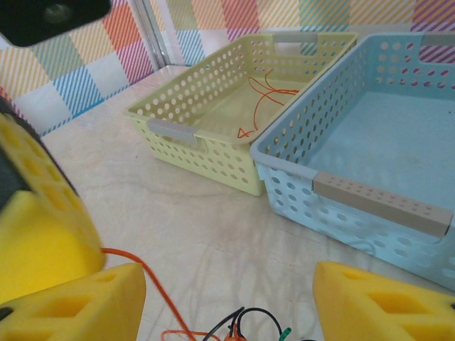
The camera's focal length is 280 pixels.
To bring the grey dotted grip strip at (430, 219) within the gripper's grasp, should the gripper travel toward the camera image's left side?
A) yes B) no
B

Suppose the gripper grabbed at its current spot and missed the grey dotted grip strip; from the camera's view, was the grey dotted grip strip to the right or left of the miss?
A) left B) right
B

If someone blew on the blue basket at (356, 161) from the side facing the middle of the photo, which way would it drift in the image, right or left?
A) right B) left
A

